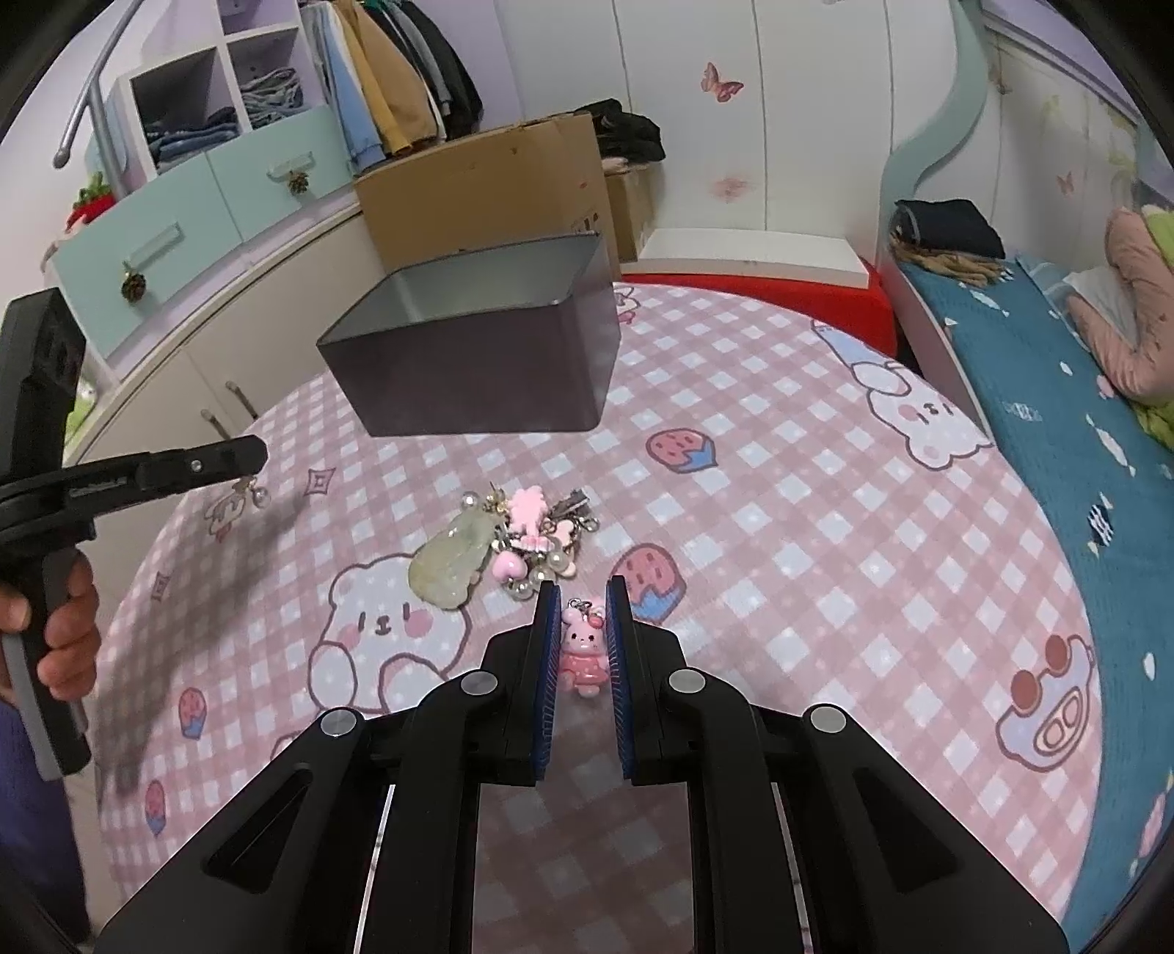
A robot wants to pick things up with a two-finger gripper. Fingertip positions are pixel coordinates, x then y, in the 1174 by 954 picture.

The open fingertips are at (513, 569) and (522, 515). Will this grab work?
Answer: No

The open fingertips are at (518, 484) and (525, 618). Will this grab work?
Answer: Yes

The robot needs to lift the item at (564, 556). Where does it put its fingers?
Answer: [[505, 611], [528, 484]]

